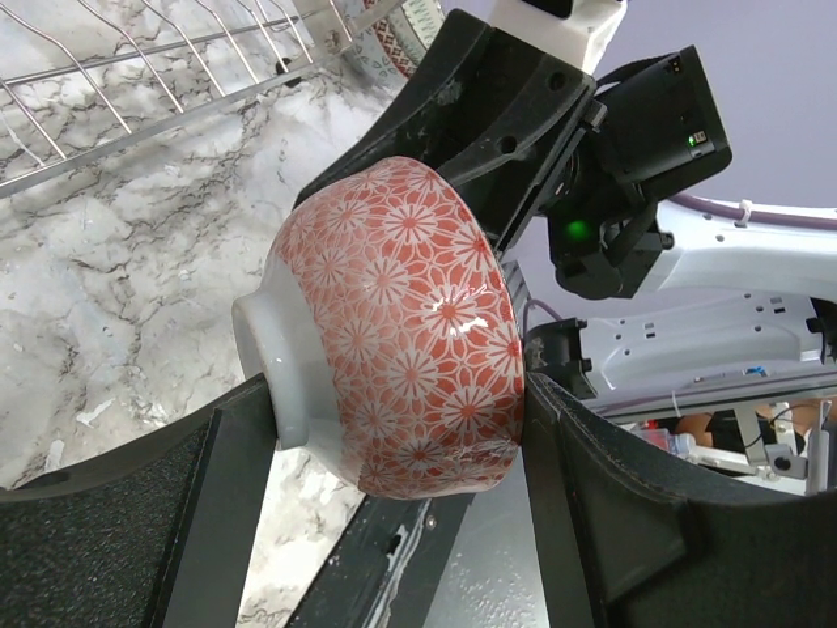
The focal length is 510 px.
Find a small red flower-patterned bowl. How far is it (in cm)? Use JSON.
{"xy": [375, 326], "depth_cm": 12.5}
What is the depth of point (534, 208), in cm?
24.5
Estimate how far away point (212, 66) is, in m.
0.369
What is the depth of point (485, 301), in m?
0.126
